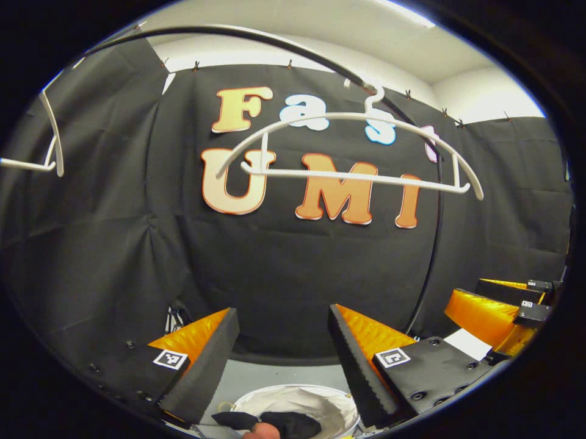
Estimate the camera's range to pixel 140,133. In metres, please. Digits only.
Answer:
0.593
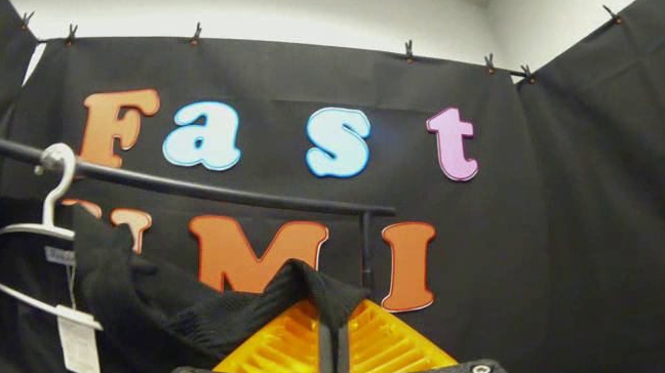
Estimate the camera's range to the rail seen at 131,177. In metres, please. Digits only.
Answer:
0.306
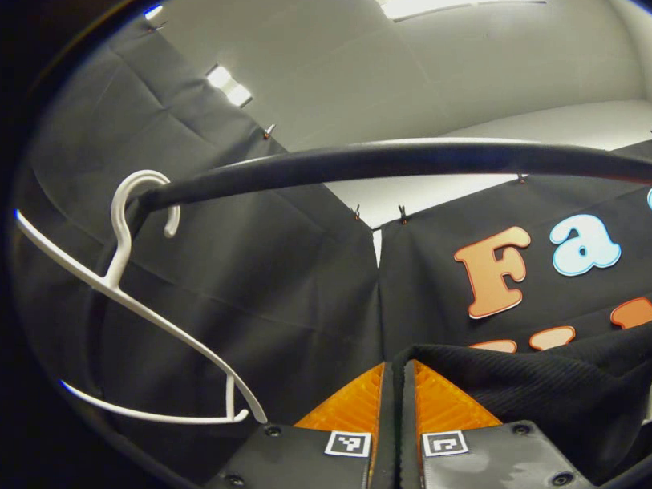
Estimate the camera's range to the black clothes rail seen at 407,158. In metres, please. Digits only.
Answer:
0.096
